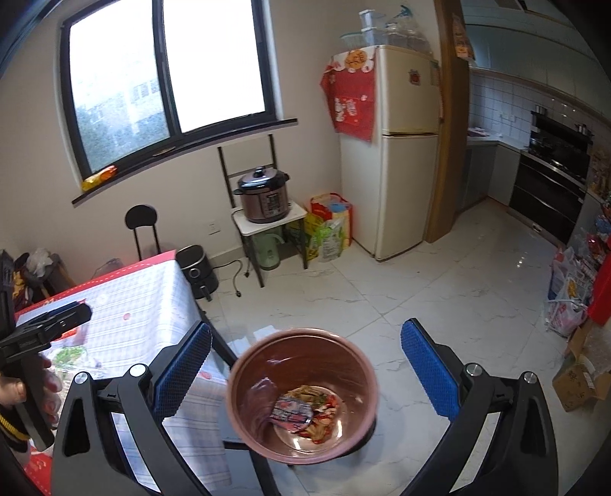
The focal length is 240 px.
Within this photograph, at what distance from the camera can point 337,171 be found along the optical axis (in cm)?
173.5

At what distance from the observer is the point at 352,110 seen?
3.895 feet

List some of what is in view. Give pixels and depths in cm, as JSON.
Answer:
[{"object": "brown bin", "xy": [303, 397], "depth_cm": 50.2}]

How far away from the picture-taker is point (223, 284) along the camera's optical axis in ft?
5.166

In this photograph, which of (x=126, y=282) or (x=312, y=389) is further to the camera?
(x=126, y=282)

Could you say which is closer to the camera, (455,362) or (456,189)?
(455,362)

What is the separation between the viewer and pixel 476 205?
82.80 inches

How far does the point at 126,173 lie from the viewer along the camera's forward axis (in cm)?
106.0

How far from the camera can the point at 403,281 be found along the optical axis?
1435 mm

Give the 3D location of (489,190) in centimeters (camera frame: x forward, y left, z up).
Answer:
(210.2, -223.9, 76.7)

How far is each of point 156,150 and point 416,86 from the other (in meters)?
1.582

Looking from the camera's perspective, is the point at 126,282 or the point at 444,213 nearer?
the point at 126,282

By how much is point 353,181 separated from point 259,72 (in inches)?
40.47

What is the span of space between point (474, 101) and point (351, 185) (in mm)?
2619

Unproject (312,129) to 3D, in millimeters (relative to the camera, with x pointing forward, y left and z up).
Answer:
(1483, -63, 869)

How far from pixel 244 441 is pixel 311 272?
1335 millimetres

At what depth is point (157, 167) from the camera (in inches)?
45.42

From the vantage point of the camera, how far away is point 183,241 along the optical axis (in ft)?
4.931
